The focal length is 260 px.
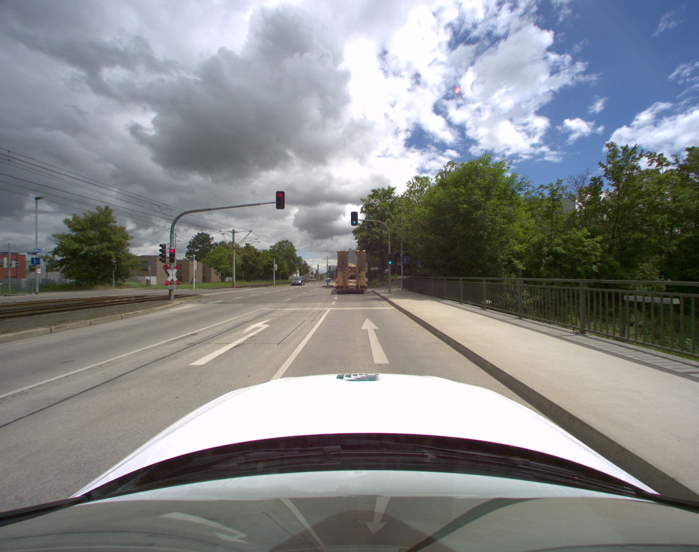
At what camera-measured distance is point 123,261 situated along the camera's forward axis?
31.1 metres

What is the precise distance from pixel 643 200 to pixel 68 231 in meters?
51.5

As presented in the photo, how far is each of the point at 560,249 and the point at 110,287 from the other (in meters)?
43.5

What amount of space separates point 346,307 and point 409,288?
420 inches

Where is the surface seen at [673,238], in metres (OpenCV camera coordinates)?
(21.06, -2.31, 17.27)

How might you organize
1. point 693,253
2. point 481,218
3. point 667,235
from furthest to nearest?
point 667,235 > point 693,253 > point 481,218

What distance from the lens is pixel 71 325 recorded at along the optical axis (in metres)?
7.96

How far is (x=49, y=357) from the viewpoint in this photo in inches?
205

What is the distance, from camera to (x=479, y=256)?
51.8 ft

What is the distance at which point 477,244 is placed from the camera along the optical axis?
15.9m

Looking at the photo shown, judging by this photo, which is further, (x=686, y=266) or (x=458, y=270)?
(x=686, y=266)

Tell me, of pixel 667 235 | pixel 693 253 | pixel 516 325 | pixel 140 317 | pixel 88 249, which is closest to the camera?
pixel 516 325

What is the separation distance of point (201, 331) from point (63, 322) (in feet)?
15.9

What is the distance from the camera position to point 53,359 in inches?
200

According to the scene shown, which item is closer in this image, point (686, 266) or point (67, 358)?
point (67, 358)

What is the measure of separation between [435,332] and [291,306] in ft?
27.6

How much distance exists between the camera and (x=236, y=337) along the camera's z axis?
22.3 ft

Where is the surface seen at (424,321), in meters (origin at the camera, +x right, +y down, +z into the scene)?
(2.08, 1.39, 7.78)

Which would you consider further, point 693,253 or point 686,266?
point 686,266

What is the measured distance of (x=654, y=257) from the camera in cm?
1728

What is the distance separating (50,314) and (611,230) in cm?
3293

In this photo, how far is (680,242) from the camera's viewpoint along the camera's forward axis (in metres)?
20.4

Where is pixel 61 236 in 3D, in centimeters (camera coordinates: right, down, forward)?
(-3166, -402, 2828)
